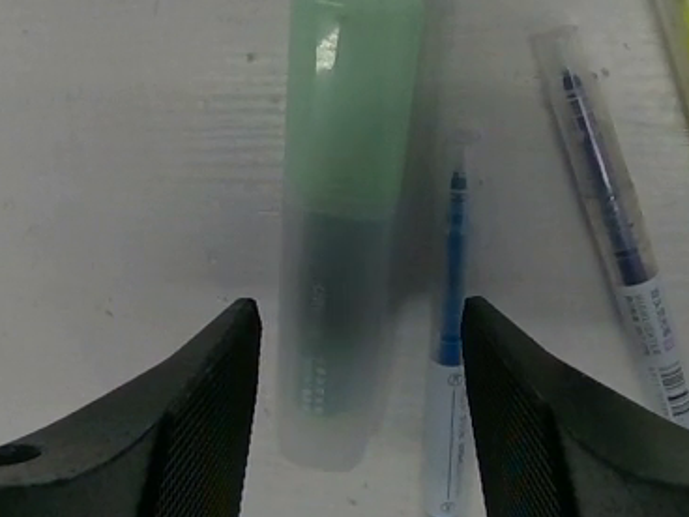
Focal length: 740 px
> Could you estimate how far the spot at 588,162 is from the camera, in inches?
5.7 in
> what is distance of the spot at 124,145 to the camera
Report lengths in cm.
16.4 cm
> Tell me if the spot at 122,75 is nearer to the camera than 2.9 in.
No
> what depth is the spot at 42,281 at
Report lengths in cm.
18.7 cm
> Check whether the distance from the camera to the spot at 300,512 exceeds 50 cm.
No
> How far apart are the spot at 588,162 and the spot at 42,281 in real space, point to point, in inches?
5.3 in
